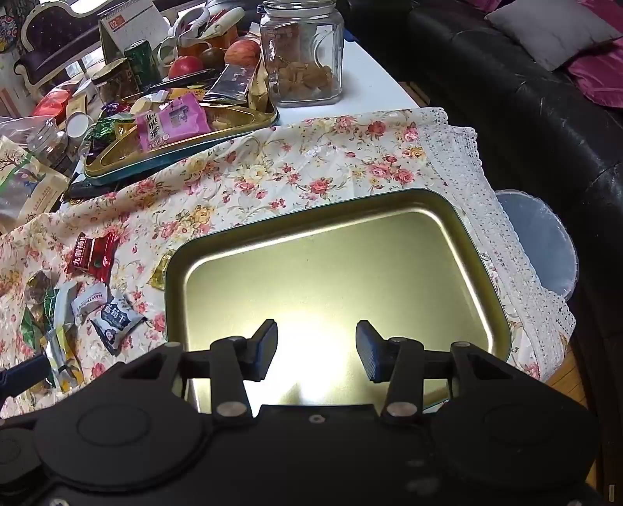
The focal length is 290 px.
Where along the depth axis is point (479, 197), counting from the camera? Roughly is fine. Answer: 33 cm
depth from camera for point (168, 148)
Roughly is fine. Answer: 33 cm
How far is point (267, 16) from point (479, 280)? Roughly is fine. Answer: 45 cm
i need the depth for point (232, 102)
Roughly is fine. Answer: 36 cm
